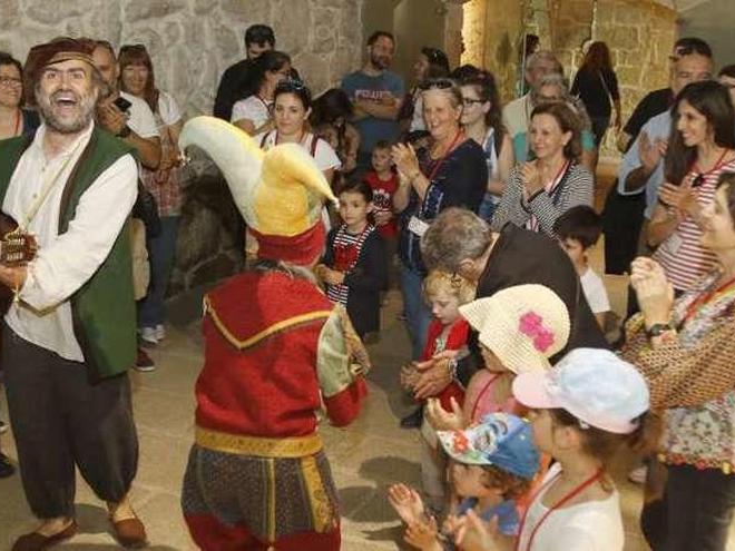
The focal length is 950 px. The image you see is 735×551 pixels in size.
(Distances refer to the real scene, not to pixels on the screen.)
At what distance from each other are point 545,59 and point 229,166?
4025 millimetres

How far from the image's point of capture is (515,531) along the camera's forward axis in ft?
8.33

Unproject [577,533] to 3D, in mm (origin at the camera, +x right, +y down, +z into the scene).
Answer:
(466, 574, 2093)

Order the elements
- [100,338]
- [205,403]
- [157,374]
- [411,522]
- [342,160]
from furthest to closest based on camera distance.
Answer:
[342,160] → [157,374] → [100,338] → [205,403] → [411,522]

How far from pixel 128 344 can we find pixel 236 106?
283 cm

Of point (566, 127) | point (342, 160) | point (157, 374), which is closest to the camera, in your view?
point (566, 127)

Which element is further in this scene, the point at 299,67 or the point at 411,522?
the point at 299,67

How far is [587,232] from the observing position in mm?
4059

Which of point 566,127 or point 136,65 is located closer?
point 566,127

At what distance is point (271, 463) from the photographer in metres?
2.55

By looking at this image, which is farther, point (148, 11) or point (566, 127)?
point (148, 11)

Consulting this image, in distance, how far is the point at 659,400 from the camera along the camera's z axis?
271 centimetres

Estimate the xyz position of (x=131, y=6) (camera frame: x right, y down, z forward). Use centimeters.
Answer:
(-144, -165, 589)

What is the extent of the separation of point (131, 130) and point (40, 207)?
2149 millimetres

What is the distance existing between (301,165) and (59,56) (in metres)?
1.29

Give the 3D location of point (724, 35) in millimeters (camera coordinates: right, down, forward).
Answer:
(2647, -1785, 6940)

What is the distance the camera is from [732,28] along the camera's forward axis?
22.7 ft

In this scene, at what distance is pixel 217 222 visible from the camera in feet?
23.0

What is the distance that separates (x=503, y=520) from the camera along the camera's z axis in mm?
2562

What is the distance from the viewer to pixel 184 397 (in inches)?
199

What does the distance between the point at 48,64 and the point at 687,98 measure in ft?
8.51

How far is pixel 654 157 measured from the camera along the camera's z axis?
4.92 metres

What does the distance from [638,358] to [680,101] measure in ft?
5.88
